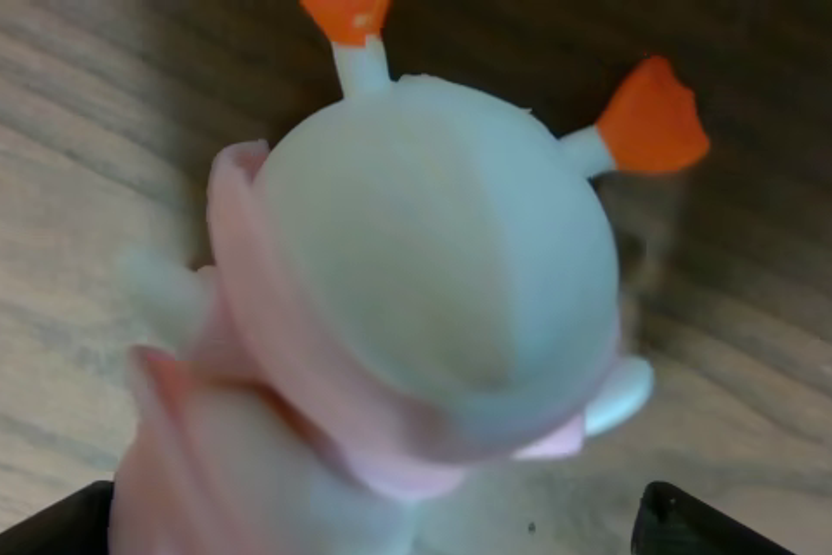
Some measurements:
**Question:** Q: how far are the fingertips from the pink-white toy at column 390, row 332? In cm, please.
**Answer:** 4.0 cm

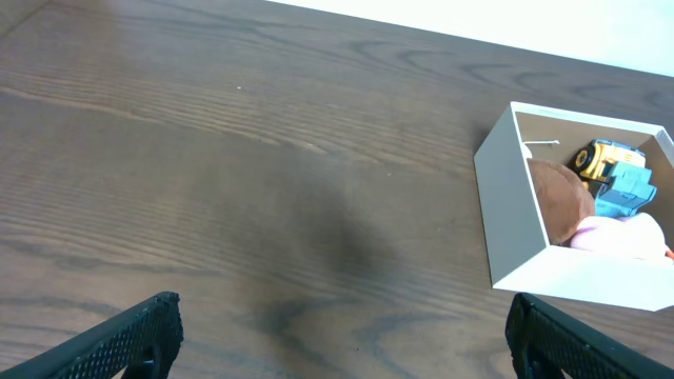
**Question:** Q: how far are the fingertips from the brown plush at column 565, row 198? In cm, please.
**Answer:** 34.2 cm

